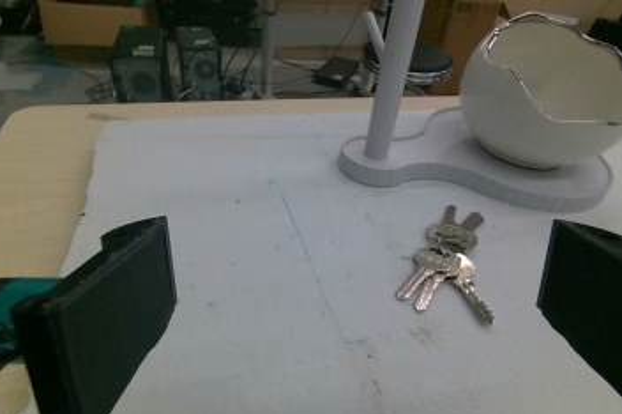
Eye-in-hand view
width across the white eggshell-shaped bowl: 127 mm
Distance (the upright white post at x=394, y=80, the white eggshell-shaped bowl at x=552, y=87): 186 mm
